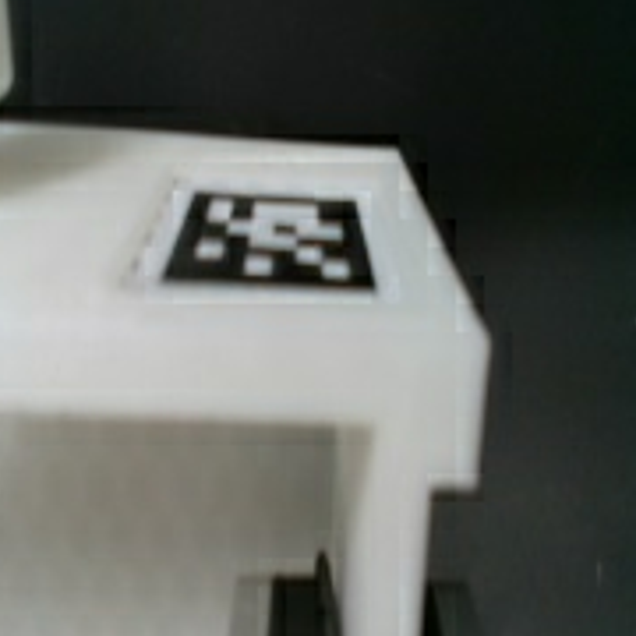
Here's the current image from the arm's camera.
Prompt: Along the viewing direction, how far away is point <507, 273>?
(a) 18 cm (b) 10 cm
Response: (b) 10 cm

Prompt: Give me the depth of point <535, 213>.
(a) 5 cm (b) 7 cm (c) 9 cm
Response: (c) 9 cm

Prompt: Find the depth of point <19, 83>.
(a) 9 cm (b) 5 cm (c) 1 cm (d) 2 cm
Response: (a) 9 cm

Prompt: What's the depth to point <485, 284>?
(a) 10 cm (b) 20 cm (c) 40 cm (d) 5 cm
Response: (a) 10 cm

Prompt: Distance of point <390, 132> relative to point <485, 284>?
(a) 2 cm (b) 4 cm (c) 18 cm (d) 9 cm
Response: (a) 2 cm

Prompt: Please report the distance between the lens and point <517, 47>.
(a) 9 cm (b) 5 cm (c) 3 cm
Response: (a) 9 cm

Prompt: How far is point <390, 132> from me, looking through this camera?
(a) 13 cm (b) 9 cm
Response: (b) 9 cm

